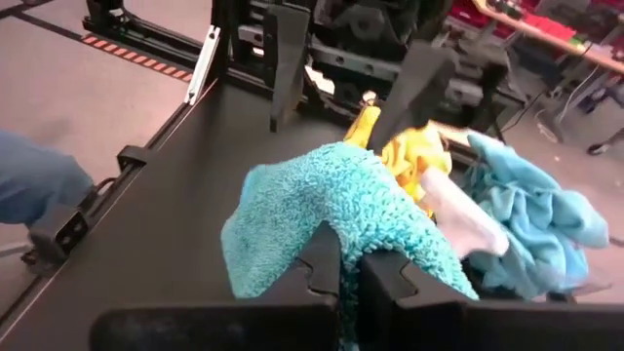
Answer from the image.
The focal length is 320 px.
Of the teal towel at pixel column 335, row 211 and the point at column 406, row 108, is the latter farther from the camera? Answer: yes
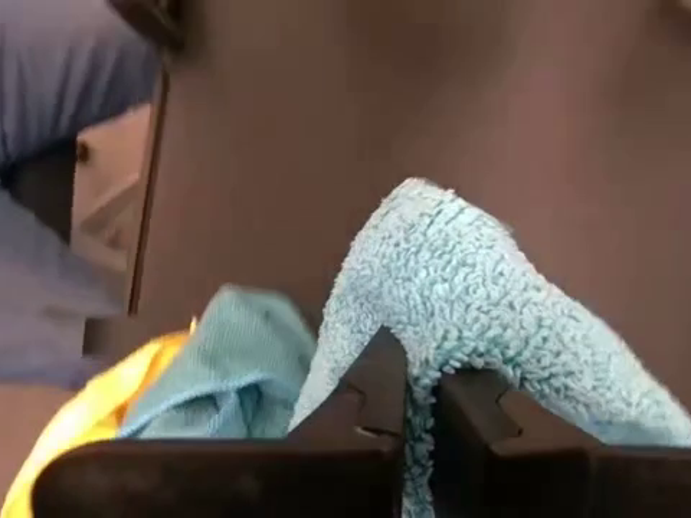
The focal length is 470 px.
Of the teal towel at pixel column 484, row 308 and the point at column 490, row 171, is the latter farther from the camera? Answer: yes
